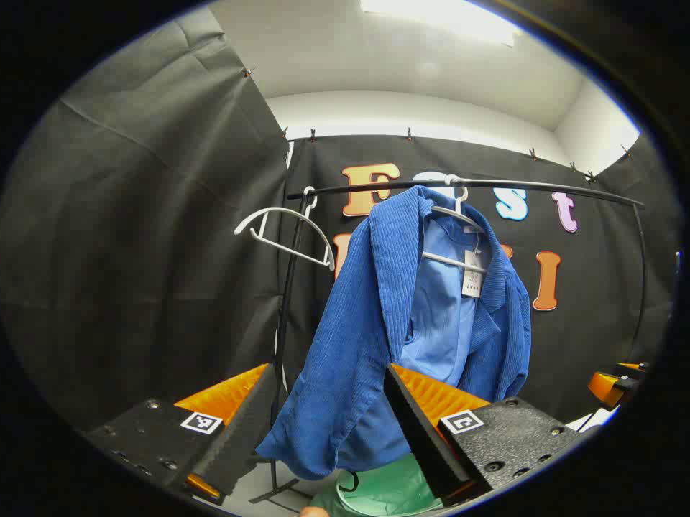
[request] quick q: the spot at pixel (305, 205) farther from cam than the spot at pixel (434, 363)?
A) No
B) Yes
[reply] B) Yes
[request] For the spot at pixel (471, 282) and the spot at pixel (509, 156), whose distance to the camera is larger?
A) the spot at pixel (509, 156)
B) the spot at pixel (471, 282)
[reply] A) the spot at pixel (509, 156)
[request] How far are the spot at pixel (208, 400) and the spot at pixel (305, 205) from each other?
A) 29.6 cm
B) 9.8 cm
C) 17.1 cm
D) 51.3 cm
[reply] D) 51.3 cm
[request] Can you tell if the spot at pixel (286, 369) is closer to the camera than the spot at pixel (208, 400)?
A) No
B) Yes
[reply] A) No
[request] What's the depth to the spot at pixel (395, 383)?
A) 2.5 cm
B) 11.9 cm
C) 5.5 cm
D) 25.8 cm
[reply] B) 11.9 cm
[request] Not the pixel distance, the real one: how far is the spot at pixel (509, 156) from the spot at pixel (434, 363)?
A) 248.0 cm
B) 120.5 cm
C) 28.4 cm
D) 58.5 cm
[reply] B) 120.5 cm
